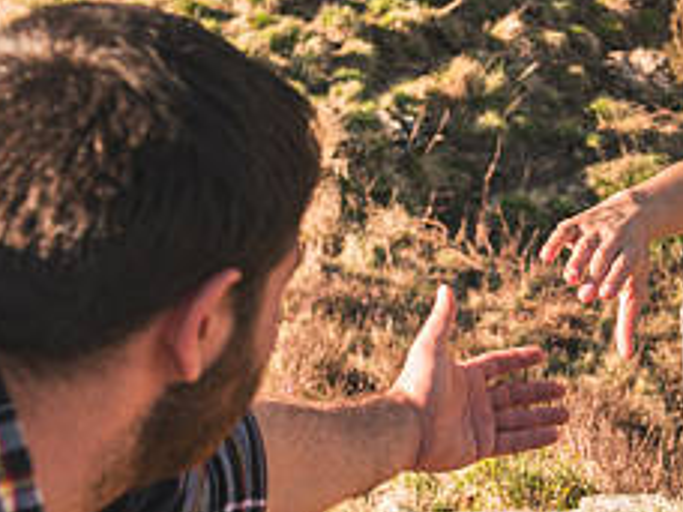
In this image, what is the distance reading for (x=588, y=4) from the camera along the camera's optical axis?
7792 mm

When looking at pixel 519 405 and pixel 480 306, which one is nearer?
pixel 519 405

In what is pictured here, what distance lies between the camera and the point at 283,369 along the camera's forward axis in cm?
515

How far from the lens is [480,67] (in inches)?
280

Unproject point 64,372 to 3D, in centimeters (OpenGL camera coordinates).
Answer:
(-33, -14, -133)

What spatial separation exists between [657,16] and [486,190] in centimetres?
223

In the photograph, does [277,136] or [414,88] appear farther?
[414,88]

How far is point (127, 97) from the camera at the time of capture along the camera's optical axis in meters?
1.32

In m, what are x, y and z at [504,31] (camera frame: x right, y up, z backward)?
(1.05, 1.43, -7.28)

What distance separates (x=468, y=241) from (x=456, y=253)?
0.23m

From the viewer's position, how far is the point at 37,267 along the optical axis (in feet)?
4.16

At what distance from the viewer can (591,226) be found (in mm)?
1850

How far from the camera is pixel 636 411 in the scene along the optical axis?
5.09m

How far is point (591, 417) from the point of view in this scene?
4614 mm

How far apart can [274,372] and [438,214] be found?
178 centimetres

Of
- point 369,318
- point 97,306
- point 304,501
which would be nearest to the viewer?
point 97,306

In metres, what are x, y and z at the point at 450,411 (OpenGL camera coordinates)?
(0.22, -0.31, -2.20)

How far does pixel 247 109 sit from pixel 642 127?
19.8 ft

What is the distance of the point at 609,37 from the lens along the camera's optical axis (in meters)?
7.64

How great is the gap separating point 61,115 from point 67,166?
0.07 meters

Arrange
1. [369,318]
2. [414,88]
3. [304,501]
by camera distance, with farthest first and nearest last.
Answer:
[414,88], [369,318], [304,501]

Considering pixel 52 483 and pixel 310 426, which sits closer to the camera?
pixel 52 483

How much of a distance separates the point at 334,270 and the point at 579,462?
92.3 inches
